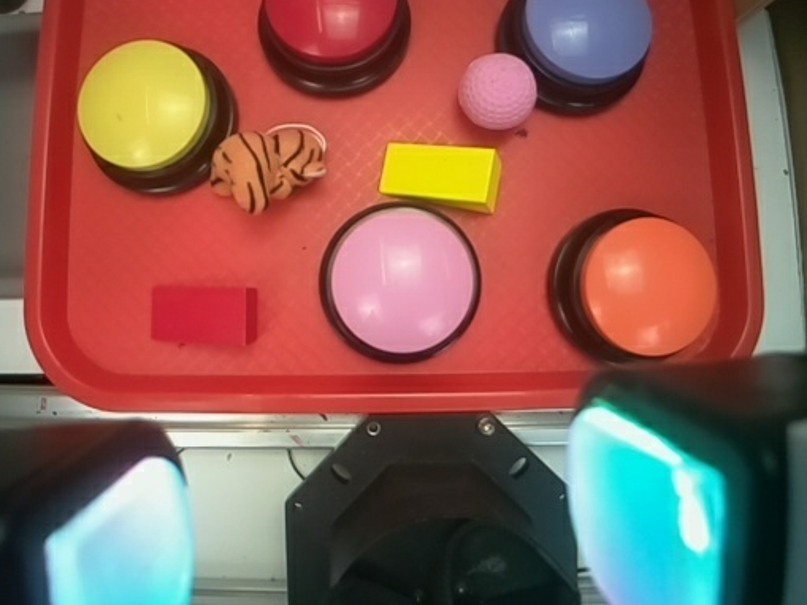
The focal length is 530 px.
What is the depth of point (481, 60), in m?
0.274
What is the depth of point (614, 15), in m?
0.265
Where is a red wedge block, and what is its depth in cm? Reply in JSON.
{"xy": [206, 314], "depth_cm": 27.5}
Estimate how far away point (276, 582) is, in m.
0.282
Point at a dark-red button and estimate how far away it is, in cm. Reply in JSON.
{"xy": [333, 7], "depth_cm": 26.8}
